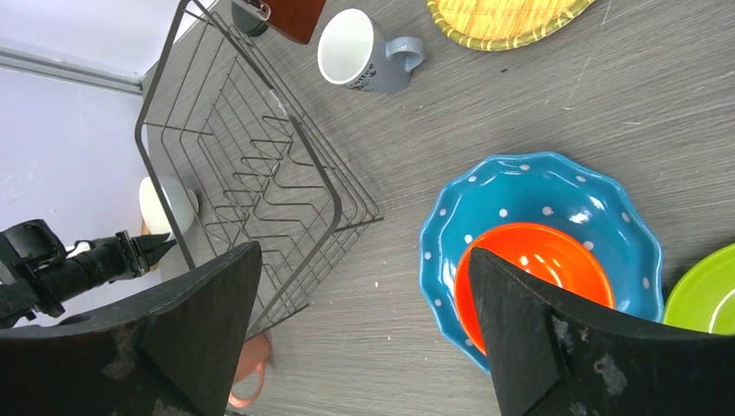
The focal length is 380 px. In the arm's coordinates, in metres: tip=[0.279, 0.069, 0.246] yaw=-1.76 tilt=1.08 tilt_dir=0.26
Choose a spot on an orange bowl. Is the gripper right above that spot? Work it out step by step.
Orange bowl: at (534, 246)
Going straight down, the gripper lands at: (510, 238)
Offset right in the image ~ 0.012 m
Offset up in the image ~ -0.007 m
Image right, in the arm's axes = (cos(yaw), sin(yaw)) = (cos(-1.76), sin(-1.76)) = (-0.188, -0.982)
Image up, in the arm's axes = (-sin(yaw), cos(yaw)) = (0.982, -0.188)
Move = offset right * image right + offset up * image up = 0.012 * (-0.188, -0.982) + (-0.007) * (0.982, -0.188) = (-0.009, -0.010) m
New position = tip + move = (0.279, 0.069) + (-0.009, -0.010) = (0.270, 0.059) m
Distance to move = sqrt((-0.009)**2 + (-0.010)**2) = 0.013 m
Lined up (within 0.02 m)? 0.013 < 0.02, so yes
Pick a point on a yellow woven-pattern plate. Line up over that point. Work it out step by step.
Yellow woven-pattern plate: at (488, 25)
Going straight down, the gripper lands at: (510, 238)
Offset right in the image ~ -0.031 m
Offset up in the image ~ 0.190 m
Image right, in the arm's axes = (cos(yaw), sin(yaw)) = (cos(-1.76), sin(-1.76)) = (-0.188, -0.982)
Image up, in the arm's axes = (-sin(yaw), cos(yaw)) = (0.982, -0.188)
Move = offset right * image right + offset up * image up = -0.031 * (-0.188, -0.982) + 0.190 * (0.982, -0.188) = (0.192, -0.005) m
New position = tip + move = (0.279, 0.069) + (0.192, -0.005) = (0.471, 0.064) m
Distance to move = sqrt(0.192**2 + (-0.005)**2) = 0.192 m
Lined up already (within 0.02 m)? 0.192 >= 0.02, so no
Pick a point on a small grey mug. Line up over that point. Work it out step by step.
Small grey mug: at (366, 62)
Going straight down, the gripper lands at: (510, 238)
Offset right in the image ~ -0.114 m
Offset up in the image ~ 0.152 m
Image right, in the arm's axes = (cos(yaw), sin(yaw)) = (cos(-1.76), sin(-1.76)) = (-0.188, -0.982)
Image up, in the arm's axes = (-sin(yaw), cos(yaw)) = (0.982, -0.188)
Move = offset right * image right + offset up * image up = -0.114 * (-0.188, -0.982) + 0.152 * (0.982, -0.188) = (0.171, 0.083) m
New position = tip + move = (0.279, 0.069) + (0.171, 0.083) = (0.450, 0.152) m
Distance to move = sqrt(0.171**2 + 0.083**2) = 0.190 m
Lined up already (within 0.02 m)? 0.190 >= 0.02, so no
